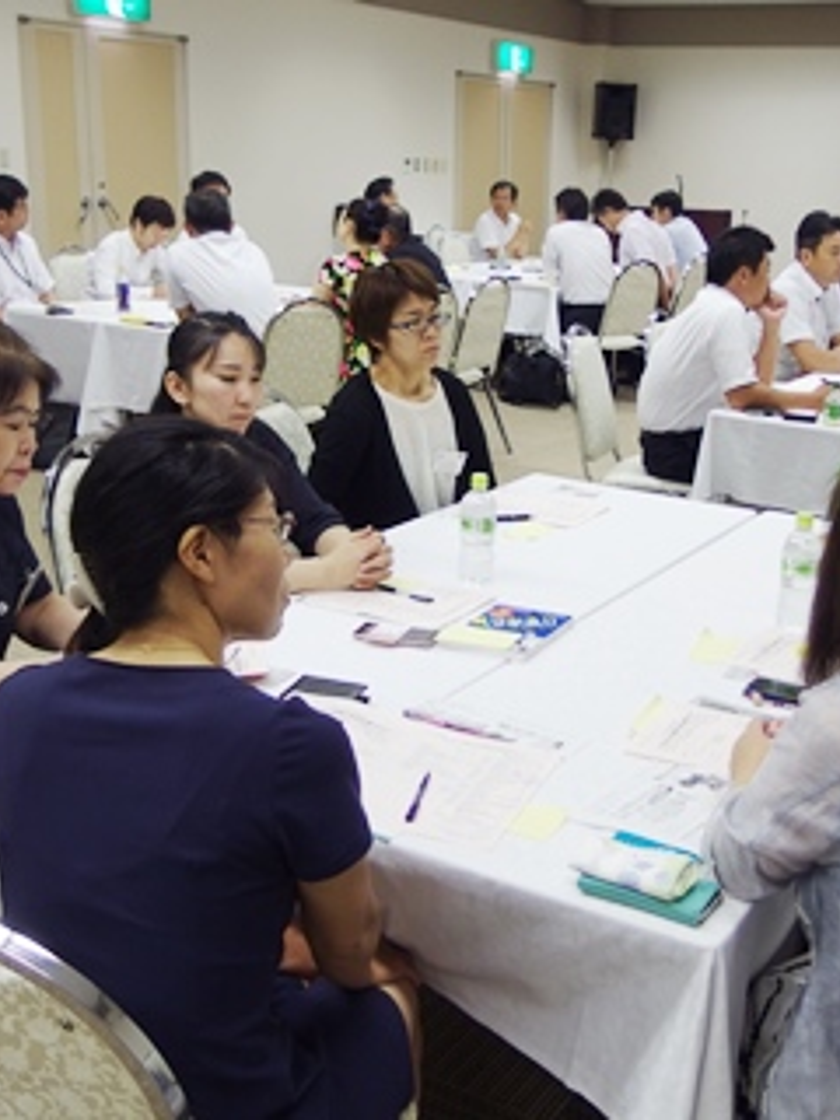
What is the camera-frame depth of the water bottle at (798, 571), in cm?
239.5
